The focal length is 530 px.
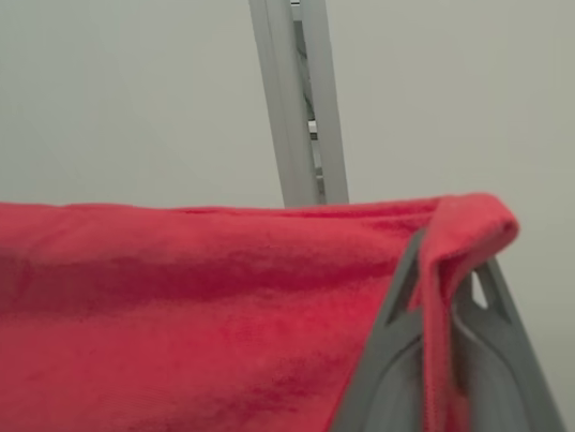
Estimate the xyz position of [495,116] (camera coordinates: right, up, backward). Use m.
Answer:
(0.170, 0.084, -0.413)

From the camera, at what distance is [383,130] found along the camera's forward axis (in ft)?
1.538

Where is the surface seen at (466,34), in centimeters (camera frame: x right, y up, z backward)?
(14.1, 14.9, -40.4)

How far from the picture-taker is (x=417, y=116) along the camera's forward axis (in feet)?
1.468

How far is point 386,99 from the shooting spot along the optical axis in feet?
1.502

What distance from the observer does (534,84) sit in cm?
38.9

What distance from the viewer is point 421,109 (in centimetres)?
44.3

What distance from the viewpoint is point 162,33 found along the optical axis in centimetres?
54.5

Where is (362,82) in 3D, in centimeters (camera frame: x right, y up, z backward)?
(6.4, 11.9, -46.4)

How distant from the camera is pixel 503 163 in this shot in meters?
0.421

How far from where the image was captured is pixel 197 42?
0.532 meters

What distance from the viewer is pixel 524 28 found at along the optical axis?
379 millimetres
